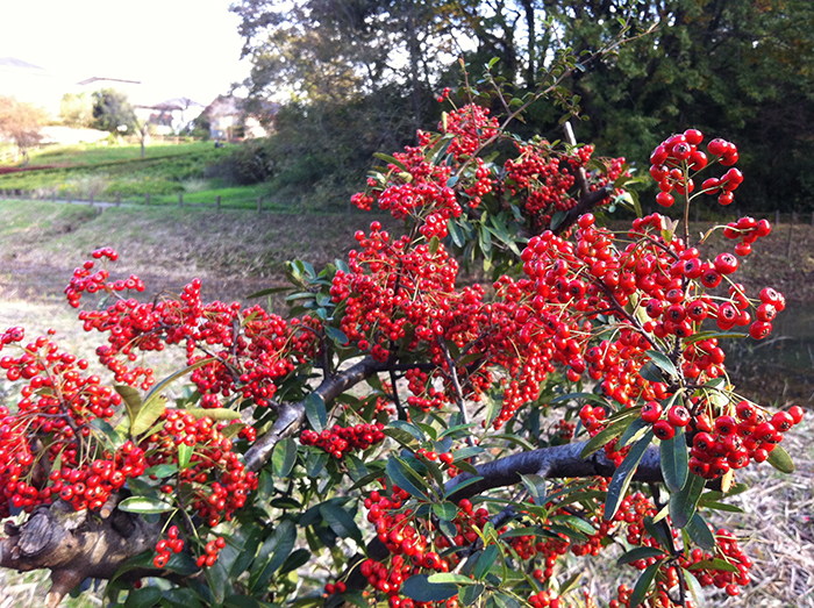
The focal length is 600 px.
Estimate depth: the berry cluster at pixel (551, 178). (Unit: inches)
About 27.7 inches
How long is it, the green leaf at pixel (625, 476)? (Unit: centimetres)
About 5.1 centimetres
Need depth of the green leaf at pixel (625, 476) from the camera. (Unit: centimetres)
About 30.9 centimetres
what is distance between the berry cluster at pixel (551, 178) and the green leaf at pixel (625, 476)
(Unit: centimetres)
About 46.2 centimetres
